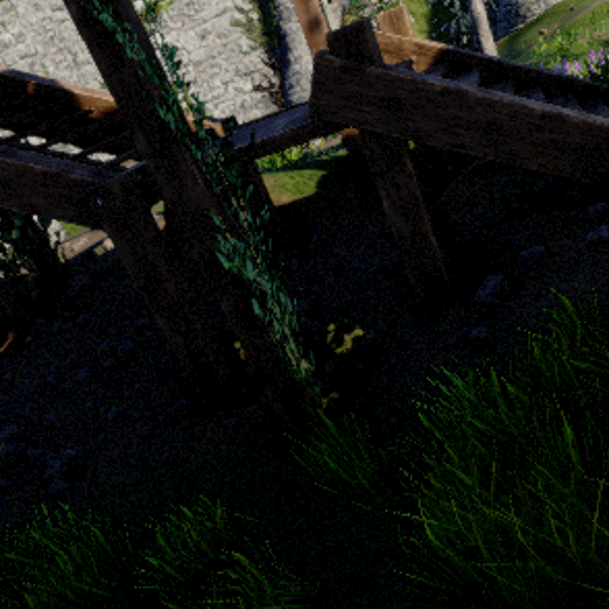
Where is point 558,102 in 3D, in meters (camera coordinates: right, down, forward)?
(3.15, -2.38, 8.11)

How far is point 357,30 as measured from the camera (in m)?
6.03

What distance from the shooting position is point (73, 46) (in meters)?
35.1

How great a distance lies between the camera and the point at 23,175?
734 centimetres

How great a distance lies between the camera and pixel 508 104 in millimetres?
5864

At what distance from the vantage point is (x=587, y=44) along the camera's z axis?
14.9m

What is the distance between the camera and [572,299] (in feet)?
16.0

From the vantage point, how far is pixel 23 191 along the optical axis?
7414mm

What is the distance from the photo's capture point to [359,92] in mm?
6170

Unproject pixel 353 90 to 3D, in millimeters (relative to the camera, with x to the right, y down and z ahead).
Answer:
(511, -1795, 6175)

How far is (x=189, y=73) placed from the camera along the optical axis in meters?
34.1
